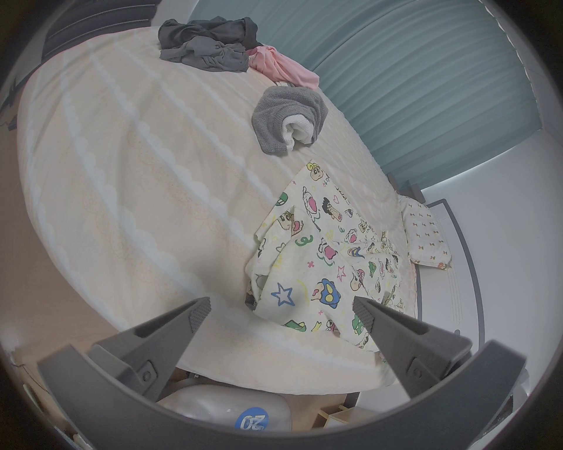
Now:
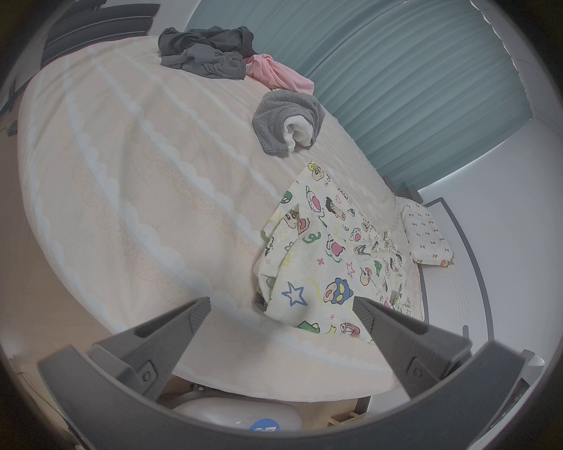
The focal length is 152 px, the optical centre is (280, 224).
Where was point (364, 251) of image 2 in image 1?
[359, 253]
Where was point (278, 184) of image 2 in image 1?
[274, 185]
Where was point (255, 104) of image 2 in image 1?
[256, 99]
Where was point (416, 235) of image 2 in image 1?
[416, 235]
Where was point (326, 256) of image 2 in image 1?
[317, 259]
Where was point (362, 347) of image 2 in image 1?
[347, 346]
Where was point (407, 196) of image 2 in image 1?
[410, 195]
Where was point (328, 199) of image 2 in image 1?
[325, 199]
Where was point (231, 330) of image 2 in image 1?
[222, 327]
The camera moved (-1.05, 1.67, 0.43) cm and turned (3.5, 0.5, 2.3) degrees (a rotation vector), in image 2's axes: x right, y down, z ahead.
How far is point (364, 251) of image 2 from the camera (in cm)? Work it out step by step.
Same point in image 1: (359, 253)
Lens distortion: too large to triangulate
Depth by eye ≈ 31.5 cm
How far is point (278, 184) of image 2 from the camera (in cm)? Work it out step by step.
Same point in image 1: (274, 185)
Lens distortion: small
Without the rotation = (274, 185) rotated by (-3.5, -0.5, -2.3) degrees = (271, 195)
Shift in y = 195 - 184 = 11 px
Pixels from centre = 195 - 224 = -29 px
Depth = (focal length × move down - pixels from centre × move ahead) / shift = (152 × 1.67 - (-29) × 0.43) / 11 = (253.84 - (-12.47)) / 11 = 266.31 / 11 = 24.2 cm
